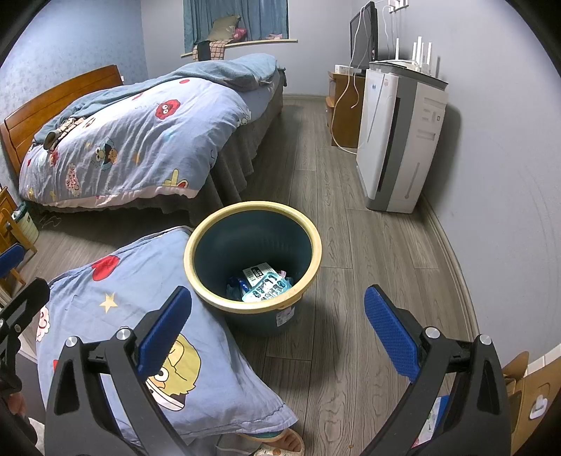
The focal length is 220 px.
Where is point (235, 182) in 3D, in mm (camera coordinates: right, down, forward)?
(-142, -162, 712)

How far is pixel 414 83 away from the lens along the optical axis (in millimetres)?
469

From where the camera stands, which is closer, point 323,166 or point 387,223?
point 387,223

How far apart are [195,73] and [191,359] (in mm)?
800

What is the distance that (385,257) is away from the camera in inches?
27.07

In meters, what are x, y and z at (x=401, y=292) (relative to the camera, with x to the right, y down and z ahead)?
(0.394, 0.199, 0.583)

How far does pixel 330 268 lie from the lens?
0.67 metres

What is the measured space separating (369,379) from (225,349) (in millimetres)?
383

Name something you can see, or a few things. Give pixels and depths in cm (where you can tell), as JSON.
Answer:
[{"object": "bed", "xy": [133, 140], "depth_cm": 50.9}, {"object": "pillow", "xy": [128, 277], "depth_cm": 38.0}, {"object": "white air purifier", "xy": [400, 140], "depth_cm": 62.5}, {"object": "printed wrapper", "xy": [257, 272]}, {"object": "light blue blister pack", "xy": [268, 287], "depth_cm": 46.8}, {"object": "wooden TV stand", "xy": [344, 112], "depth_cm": 113.6}]

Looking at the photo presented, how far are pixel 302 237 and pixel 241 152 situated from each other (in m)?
0.45

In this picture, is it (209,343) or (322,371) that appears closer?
(209,343)

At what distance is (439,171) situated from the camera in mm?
672

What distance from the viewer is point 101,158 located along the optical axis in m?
0.56

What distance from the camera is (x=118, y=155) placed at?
540 mm

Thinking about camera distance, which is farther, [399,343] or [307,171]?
[307,171]

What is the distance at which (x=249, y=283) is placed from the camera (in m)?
0.52

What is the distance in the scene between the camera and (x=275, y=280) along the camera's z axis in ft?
1.57

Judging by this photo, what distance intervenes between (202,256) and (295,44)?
2.90 meters
